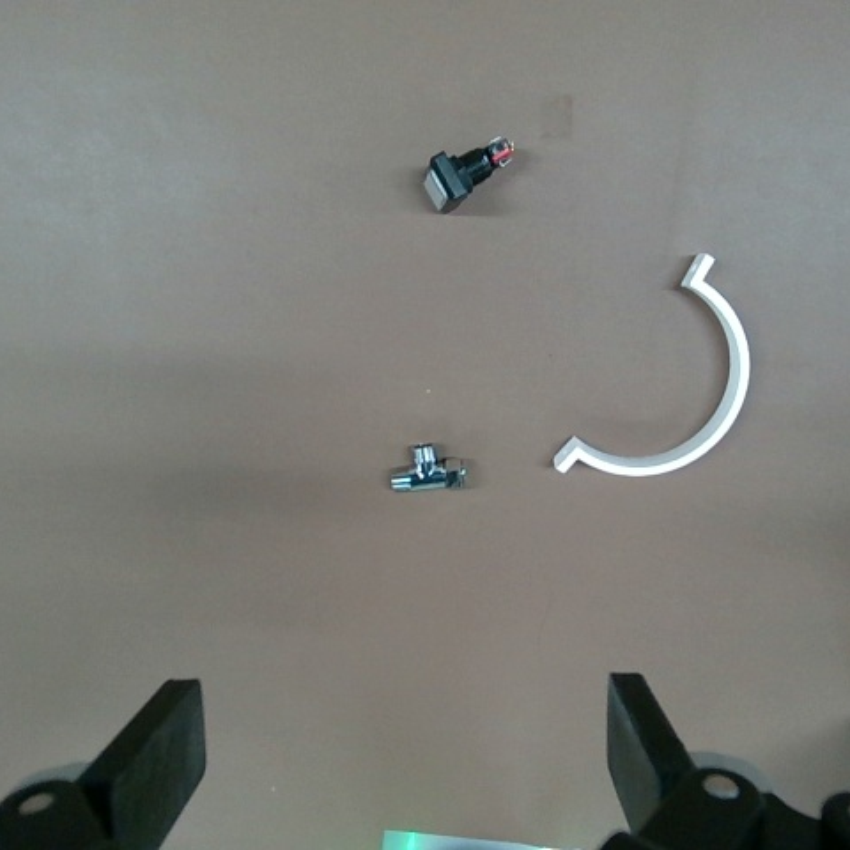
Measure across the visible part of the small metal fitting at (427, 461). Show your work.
Physical size: about 3.4 cm
Edges: (427, 444), (429, 487)
Apparent size = sqrt((429 - 427)^2 + (487 - 444)^2) = 43 px
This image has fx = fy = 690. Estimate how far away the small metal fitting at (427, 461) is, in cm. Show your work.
Depth = focal length * physical size / apparent size = 690 * 3.4 / 43 = 54.6 cm
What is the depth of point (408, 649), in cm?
60.3
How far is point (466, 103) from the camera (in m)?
0.495
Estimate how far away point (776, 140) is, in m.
0.490
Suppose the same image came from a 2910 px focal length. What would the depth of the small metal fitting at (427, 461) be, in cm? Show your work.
Depth = focal length * physical size / apparent size = 2910 * 3.4 / 43 = 230.1 cm
